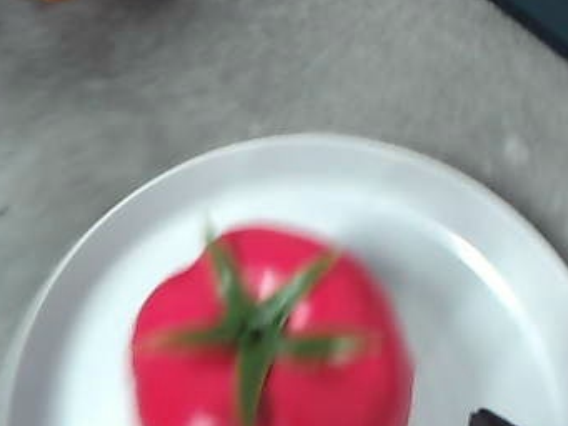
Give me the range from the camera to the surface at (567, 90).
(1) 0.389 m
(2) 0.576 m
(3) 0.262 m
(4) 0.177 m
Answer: (3)
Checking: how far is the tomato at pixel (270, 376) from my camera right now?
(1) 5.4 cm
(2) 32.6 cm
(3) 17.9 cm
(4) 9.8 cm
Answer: (3)
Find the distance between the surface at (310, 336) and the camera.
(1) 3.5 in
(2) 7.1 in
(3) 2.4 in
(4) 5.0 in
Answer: (2)
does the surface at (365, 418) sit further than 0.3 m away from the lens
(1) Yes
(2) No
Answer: (2)
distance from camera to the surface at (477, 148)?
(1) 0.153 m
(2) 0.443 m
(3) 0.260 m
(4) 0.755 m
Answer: (3)
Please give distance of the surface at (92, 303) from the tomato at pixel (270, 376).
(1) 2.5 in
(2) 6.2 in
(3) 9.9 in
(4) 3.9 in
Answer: (4)
